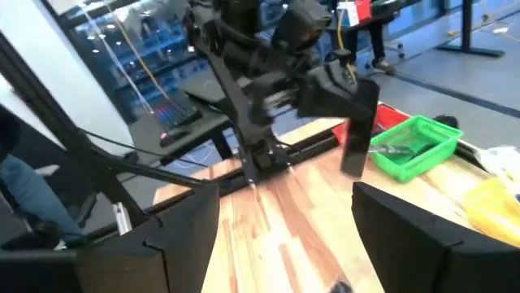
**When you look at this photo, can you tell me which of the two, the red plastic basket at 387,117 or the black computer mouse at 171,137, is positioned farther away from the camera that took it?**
Of the red plastic basket at 387,117 and the black computer mouse at 171,137, the one farther from the camera is the black computer mouse.

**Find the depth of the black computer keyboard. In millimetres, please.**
In camera coordinates, the black computer keyboard has a depth of 1205 millimetres.

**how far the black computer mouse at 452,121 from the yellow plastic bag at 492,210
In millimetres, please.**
The distance from the black computer mouse at 452,121 to the yellow plastic bag at 492,210 is 255 millimetres.

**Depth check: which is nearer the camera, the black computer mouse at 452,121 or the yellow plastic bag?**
Between the black computer mouse at 452,121 and the yellow plastic bag, the one closer to the camera is the yellow plastic bag.

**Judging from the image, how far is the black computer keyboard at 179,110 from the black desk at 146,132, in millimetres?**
A straight line from the black computer keyboard at 179,110 to the black desk at 146,132 would be 174 millimetres long.

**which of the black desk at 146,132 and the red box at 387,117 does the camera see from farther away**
Ranking the black desk at 146,132 and the red box at 387,117 by depth, the farther comes out as the black desk.

